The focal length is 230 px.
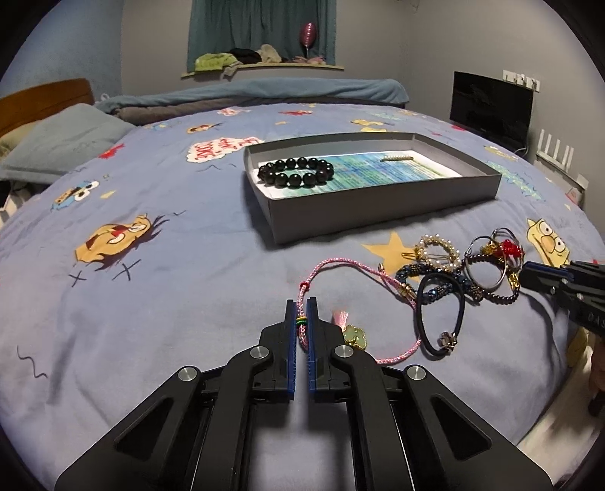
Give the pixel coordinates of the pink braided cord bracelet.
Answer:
(332, 271)

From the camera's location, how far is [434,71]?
1.397 metres

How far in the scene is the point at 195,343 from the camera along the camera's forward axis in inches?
4.14

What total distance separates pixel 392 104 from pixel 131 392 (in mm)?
1519

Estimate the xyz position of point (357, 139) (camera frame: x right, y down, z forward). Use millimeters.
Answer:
(84, -171, 325)

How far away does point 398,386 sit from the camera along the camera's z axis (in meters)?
0.060

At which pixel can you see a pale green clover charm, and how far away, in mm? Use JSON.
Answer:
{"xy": [355, 335], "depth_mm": 118}

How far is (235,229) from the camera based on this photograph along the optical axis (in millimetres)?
187

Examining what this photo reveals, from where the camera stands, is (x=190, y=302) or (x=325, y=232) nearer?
(x=190, y=302)

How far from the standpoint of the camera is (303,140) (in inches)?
12.05

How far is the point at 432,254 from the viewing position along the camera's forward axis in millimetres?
164

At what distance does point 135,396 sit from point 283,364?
8.4 cm

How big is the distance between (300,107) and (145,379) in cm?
102.2

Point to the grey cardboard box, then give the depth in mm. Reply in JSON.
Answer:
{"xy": [378, 199], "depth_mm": 168}

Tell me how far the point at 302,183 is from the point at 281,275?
140mm

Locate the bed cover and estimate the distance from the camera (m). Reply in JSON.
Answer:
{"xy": [169, 294], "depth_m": 0.124}

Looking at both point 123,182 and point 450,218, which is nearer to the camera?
point 450,218

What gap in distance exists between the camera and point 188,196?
0.786 feet

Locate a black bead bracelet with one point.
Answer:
(295,172)

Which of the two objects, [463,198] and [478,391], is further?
[463,198]

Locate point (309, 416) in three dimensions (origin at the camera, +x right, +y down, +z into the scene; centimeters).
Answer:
(0.3, 7.6, 8.6)

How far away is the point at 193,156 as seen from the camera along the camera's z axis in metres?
0.352
